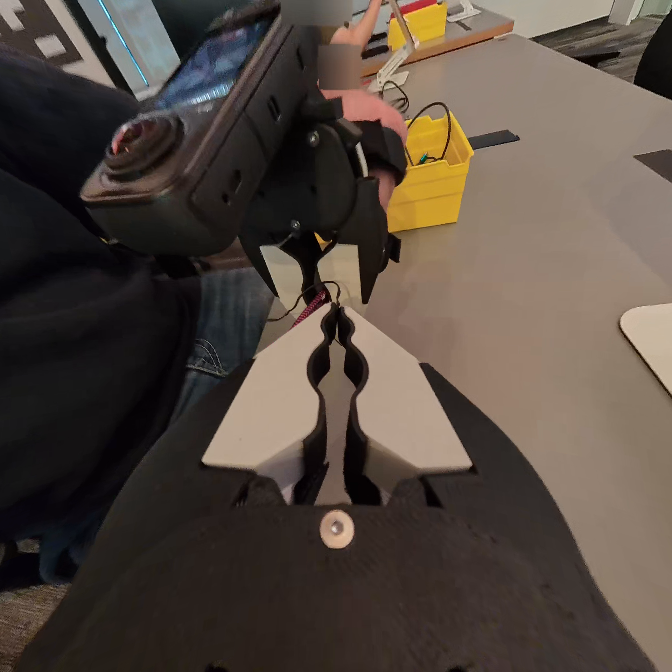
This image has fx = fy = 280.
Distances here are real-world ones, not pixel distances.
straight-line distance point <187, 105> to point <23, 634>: 150 centimetres.
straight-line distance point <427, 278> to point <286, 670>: 40 centimetres.
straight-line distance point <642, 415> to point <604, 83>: 91 centimetres.
